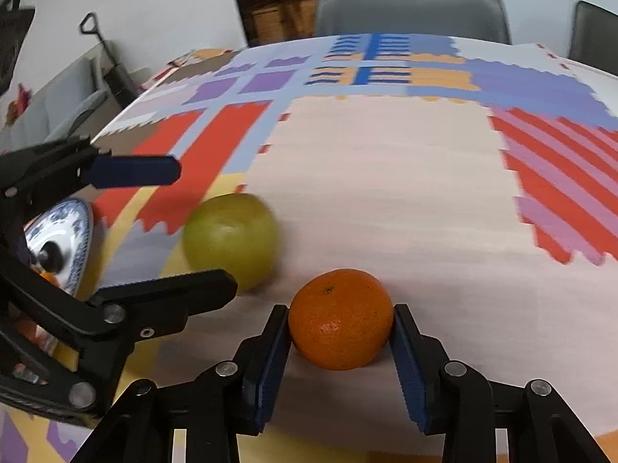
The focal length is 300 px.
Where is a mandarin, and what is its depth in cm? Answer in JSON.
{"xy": [341, 315], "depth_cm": 9.6}
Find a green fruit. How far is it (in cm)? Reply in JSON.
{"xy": [231, 232], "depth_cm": 12.1}
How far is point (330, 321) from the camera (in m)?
0.096
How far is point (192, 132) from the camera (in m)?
0.277
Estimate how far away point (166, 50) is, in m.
1.316
